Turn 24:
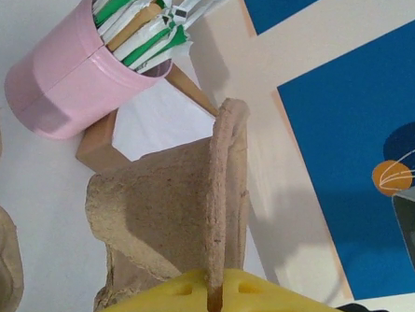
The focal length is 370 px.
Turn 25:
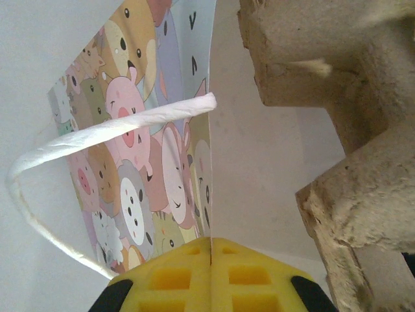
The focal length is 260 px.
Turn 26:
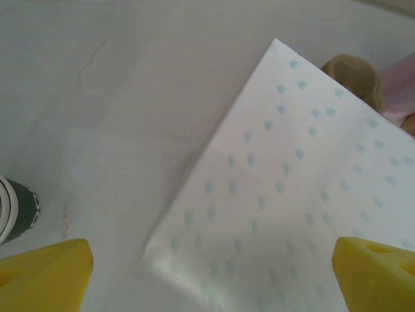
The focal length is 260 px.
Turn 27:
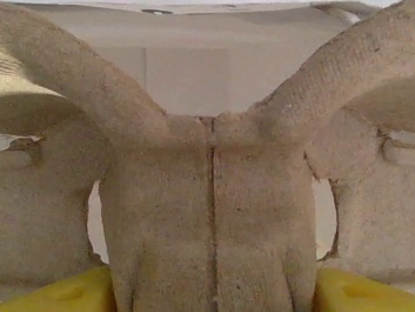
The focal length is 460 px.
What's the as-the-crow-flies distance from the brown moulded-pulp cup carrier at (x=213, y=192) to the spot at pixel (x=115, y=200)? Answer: approx. 17 mm
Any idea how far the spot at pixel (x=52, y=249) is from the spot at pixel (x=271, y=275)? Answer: approx. 46 mm
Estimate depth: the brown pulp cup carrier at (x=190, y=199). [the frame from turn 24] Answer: approx. 120 mm
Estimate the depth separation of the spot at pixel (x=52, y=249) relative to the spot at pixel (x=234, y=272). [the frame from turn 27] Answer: approx. 21 mm
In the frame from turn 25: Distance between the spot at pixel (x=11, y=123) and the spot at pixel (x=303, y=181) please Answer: approx. 441 mm
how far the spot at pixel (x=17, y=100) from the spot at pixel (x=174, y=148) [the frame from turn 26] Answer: approx. 222 mm
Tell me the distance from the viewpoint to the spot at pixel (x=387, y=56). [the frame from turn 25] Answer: approx. 79 mm
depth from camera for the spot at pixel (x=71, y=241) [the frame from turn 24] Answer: approx. 401 mm
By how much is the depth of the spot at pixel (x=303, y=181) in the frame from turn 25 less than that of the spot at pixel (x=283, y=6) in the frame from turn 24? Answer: 262 mm
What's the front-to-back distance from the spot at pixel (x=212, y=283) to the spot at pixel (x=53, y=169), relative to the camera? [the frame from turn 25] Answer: approx. 276 mm
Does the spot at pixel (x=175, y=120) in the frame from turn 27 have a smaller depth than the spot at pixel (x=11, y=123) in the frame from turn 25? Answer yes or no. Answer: yes
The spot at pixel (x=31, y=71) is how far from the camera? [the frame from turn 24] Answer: approx. 368 mm
